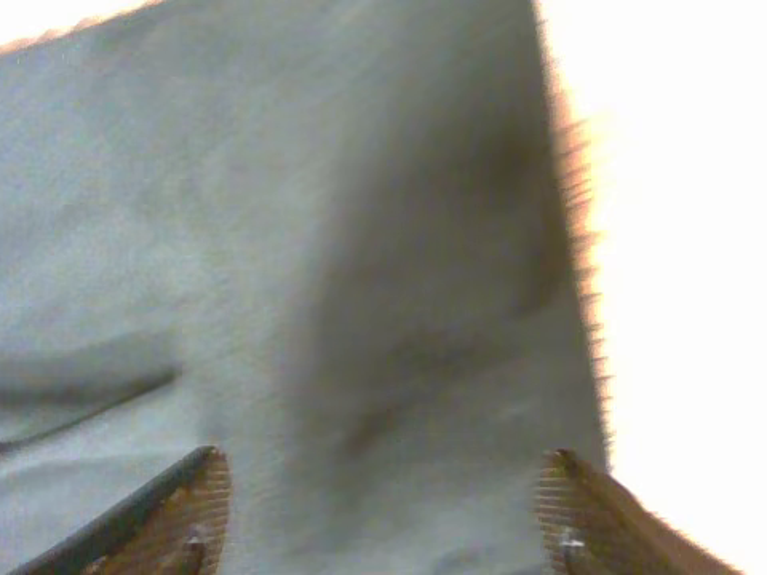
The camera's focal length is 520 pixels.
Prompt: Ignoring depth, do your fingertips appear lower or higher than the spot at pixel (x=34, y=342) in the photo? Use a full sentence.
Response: The fingertips are lower in the photo.

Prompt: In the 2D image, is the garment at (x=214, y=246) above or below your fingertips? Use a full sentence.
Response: In the 2D image, the garment at (x=214, y=246) is above the fingertips.

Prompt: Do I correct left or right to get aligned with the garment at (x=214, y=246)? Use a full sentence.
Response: From the hand's current position, the garment at (x=214, y=246) is to the left.

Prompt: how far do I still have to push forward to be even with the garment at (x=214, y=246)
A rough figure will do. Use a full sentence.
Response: The forward offset of the garment at (x=214, y=246) from the gripper's fingertips along the approach axis is 3 inches.

